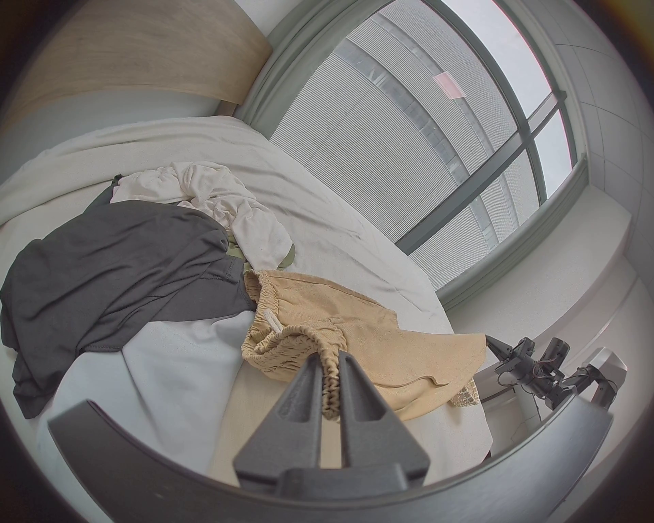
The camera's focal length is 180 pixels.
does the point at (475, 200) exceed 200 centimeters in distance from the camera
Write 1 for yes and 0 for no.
0

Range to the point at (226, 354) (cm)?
17.5

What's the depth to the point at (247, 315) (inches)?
8.2

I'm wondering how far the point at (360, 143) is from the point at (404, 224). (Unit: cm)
74.3

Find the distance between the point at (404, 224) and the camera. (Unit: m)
1.411

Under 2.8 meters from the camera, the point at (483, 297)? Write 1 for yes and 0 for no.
1

